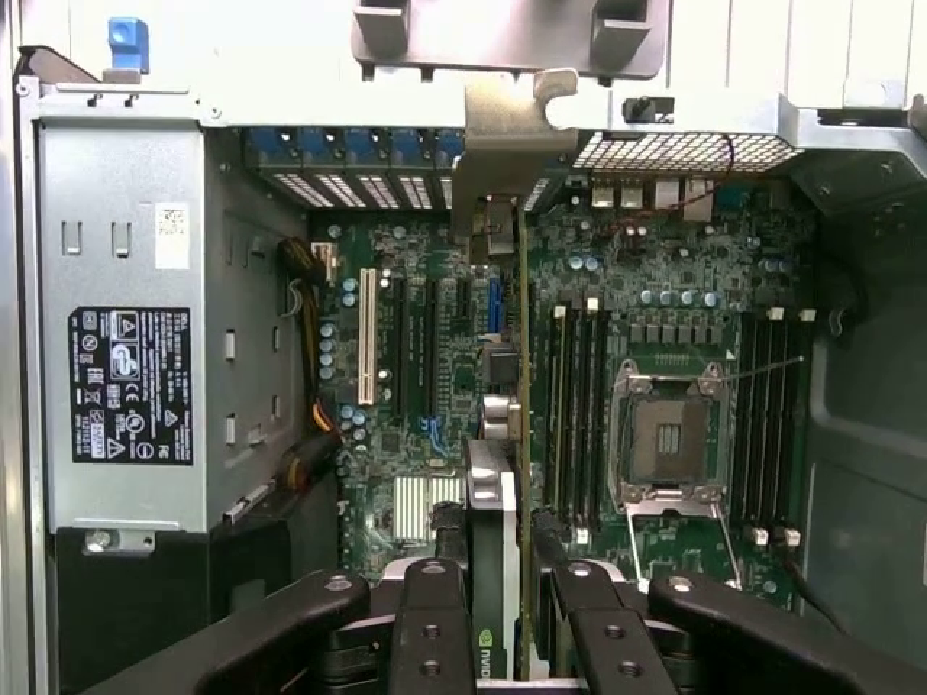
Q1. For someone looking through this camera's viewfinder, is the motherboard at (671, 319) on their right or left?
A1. Right.

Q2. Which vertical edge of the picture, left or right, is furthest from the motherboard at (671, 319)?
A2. Left.

